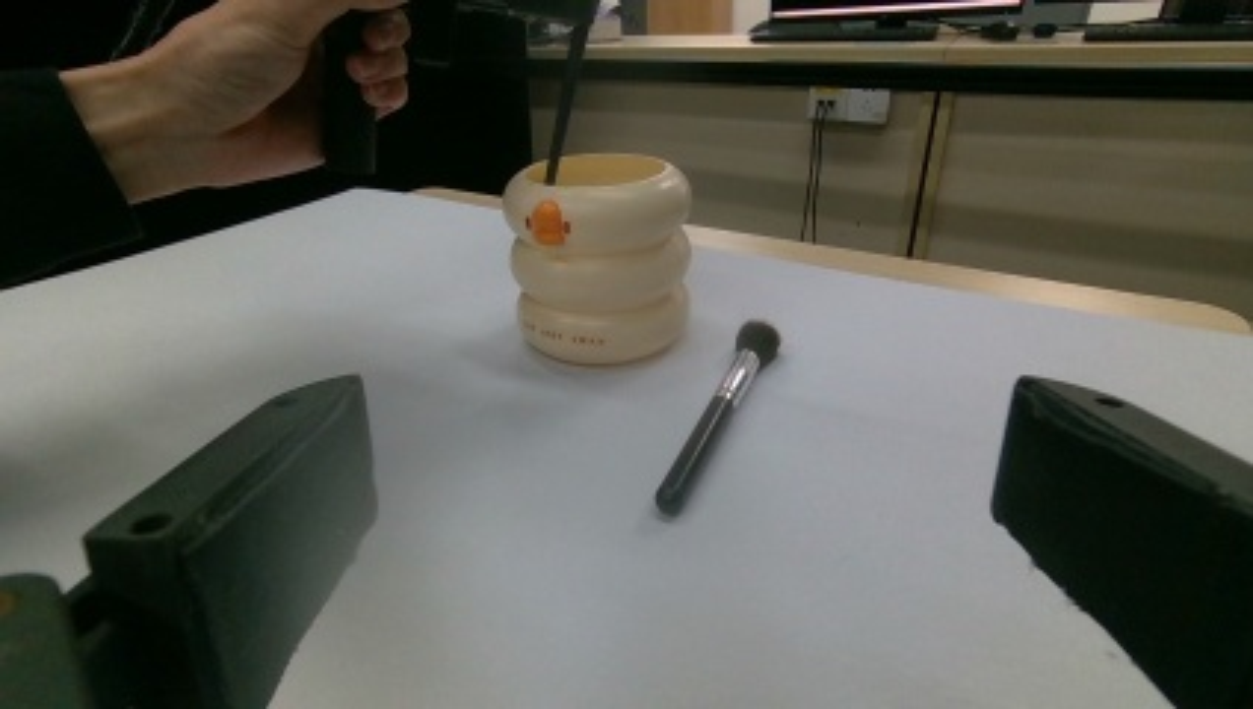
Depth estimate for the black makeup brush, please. 0.299 metres
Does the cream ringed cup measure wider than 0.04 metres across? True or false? true
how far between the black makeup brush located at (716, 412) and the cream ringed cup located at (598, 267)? 0.095 metres
